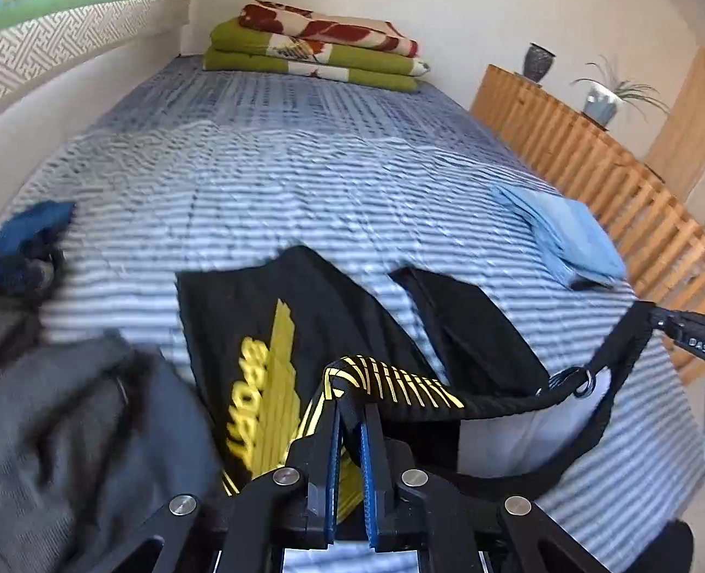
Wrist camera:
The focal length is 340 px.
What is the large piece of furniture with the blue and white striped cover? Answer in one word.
Bed
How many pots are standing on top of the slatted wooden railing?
There are two pots on top of the railing.
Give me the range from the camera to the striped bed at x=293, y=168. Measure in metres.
0.624
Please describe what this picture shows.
A black gripper holds a black and yellow piece of clothing above a striped surface, with other clothes lying around and folded bedding stacked at the far end.
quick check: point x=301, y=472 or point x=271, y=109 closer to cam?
point x=301, y=472
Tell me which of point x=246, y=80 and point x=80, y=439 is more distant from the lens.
point x=246, y=80
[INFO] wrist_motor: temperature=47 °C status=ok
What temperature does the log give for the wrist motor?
47 °C
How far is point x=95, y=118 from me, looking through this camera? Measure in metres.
0.668
